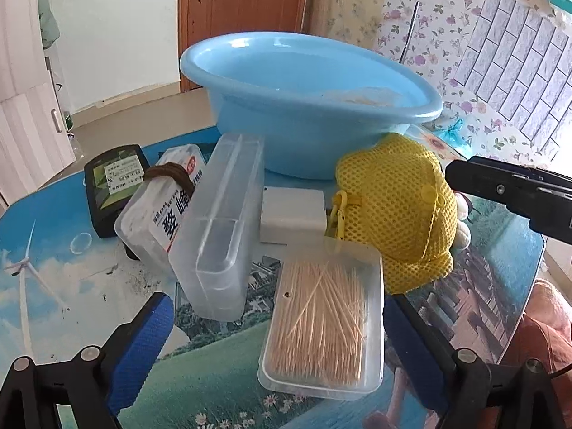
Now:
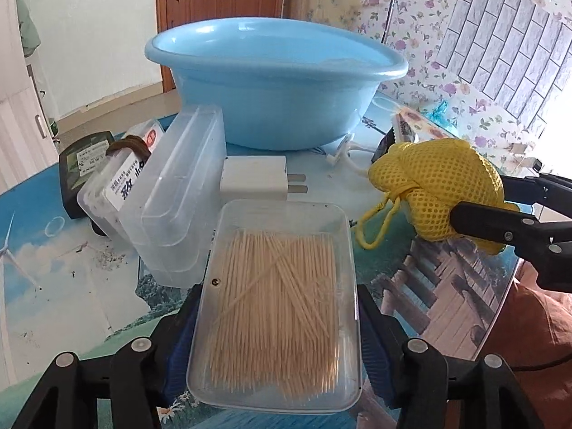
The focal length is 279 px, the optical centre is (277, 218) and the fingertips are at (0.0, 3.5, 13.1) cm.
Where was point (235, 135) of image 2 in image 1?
[268, 161]
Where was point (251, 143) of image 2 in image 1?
[284, 169]
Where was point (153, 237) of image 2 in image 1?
[205, 282]
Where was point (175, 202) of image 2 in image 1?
[230, 250]
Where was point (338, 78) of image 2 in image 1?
[379, 119]
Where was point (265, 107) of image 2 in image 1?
[302, 138]
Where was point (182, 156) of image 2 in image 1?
[230, 195]
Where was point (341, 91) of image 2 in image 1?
[381, 129]
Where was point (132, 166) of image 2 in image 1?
[173, 196]
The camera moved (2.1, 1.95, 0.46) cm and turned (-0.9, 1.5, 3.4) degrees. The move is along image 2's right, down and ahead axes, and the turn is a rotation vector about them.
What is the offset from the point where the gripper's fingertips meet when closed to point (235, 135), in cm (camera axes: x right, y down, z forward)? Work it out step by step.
Match in image 1: (268, 161)
Lens distortion: too large to triangulate
Depth by eye ≈ 22.2 cm
Right of the camera ≈ -3.5 cm
Down from the camera ≈ -6.8 cm
Offset = (right, down, depth) − fingertips = (-3.5, -6.8, 22.2) − (0.0, 3.5, 13.1) = (-3.5, -10.3, 9.1) cm
If I closed now, would that point be between the fingertips? no
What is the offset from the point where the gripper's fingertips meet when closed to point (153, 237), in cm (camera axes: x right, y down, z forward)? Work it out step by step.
Match in image 1: (205, 282)
Lens distortion: too large to triangulate
Depth by eye ≈ 11.3 cm
Right of the camera ≈ -5.4 cm
Down from the camera ≈ 0.9 cm
Offset = (right, down, depth) − fingertips = (-5.4, 0.9, 11.3) − (0.0, 3.5, 13.1) = (-5.4, -2.6, -1.8) cm
If I closed now, would that point be between the fingertips? no
